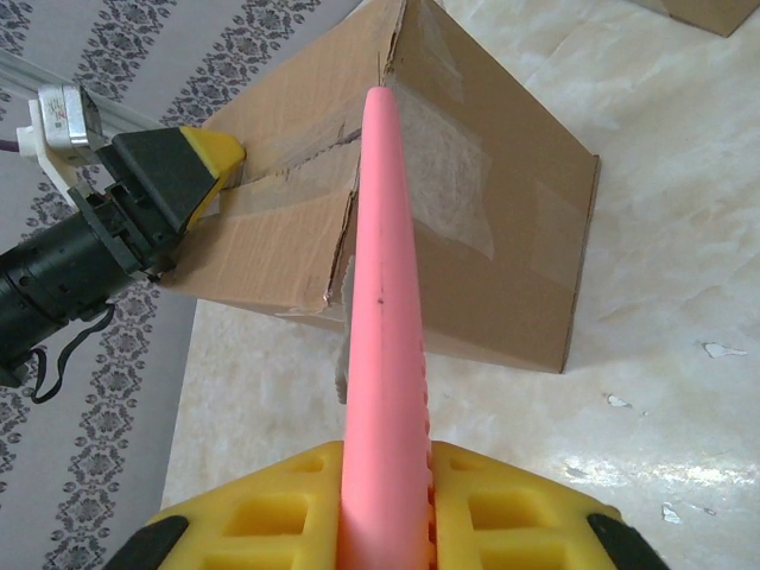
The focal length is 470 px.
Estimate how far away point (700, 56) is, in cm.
25.4
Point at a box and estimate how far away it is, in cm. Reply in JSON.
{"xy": [502, 183], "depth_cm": 22.0}
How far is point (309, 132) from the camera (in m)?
0.21
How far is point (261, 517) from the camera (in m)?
0.07
